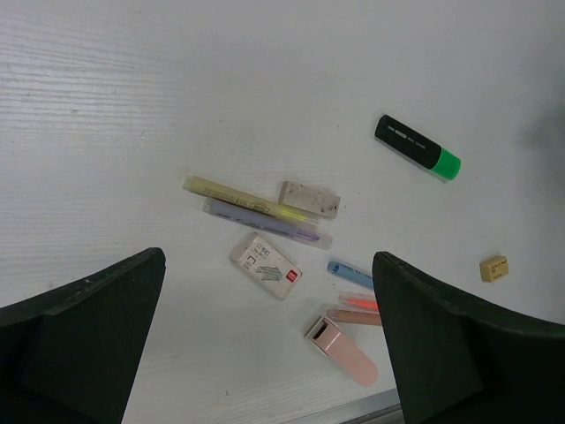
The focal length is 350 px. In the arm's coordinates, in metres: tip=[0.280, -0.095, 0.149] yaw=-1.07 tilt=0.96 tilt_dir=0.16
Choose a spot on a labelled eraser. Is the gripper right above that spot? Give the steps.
Labelled eraser: pixel (320, 202)
Where the gripper would land: (199, 238)
Gap right in the image ~ 0.103 m
Gap up in the image ~ 0.029 m
Image right, in the arm's axes = (cos(yaw), sin(yaw)) = (cos(-1.07), sin(-1.07)) = (0.480, -0.877)
Image up, in the arm's axes = (-sin(yaw), cos(yaw)) = (0.877, 0.480)
Move = gap right * image right + gap up * image up = 0.103 * (0.480, -0.877) + 0.029 * (0.877, 0.480) = (0.075, -0.076) m
Target = tip + move = (0.280, -0.095) + (0.075, -0.076) = (0.355, -0.171) m
Length of the move = sqrt(0.075**2 + (-0.076)**2) = 0.107 m
Lined up (within 0.02 m)? 0.107 >= 0.02, so no
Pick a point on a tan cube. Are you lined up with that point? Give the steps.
Tan cube: pixel (495, 267)
Where the gripper would land: (199, 238)
Gap right in the image ~ 0.339 m
Gap up in the image ~ -0.041 m
Image right, in the arm's axes = (cos(yaw), sin(yaw)) = (cos(-1.07), sin(-1.07)) = (0.480, -0.877)
Image up, in the arm's axes = (-sin(yaw), cos(yaw)) = (0.877, 0.480)
Move = gap right * image right + gap up * image up = 0.339 * (0.480, -0.877) + (-0.041) * (0.877, 0.480) = (0.127, -0.317) m
Target = tip + move = (0.280, -0.095) + (0.127, -0.317) = (0.407, -0.412) m
Length of the move = sqrt(0.127**2 + (-0.317)**2) = 0.341 m
Lined up (within 0.02 m)? 0.341 >= 0.02, so no
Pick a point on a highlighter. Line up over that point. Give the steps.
Highlighter: pixel (399, 136)
Where the gripper would land: (199, 238)
Gap right in the image ~ 0.186 m
Gap up in the image ~ 0.094 m
Image right, in the arm's axes = (cos(yaw), sin(yaw)) = (cos(-1.07), sin(-1.07)) = (0.480, -0.877)
Image up, in the arm's axes = (-sin(yaw), cos(yaw)) = (0.877, 0.480)
Move = gap right * image right + gap up * image up = 0.186 * (0.480, -0.877) + 0.094 * (0.877, 0.480) = (0.172, -0.118) m
Target = tip + move = (0.280, -0.095) + (0.172, -0.118) = (0.452, -0.213) m
Length of the move = sqrt(0.172**2 + (-0.118)**2) = 0.209 m
Already lined up (within 0.02 m)? 0.209 >= 0.02, so no
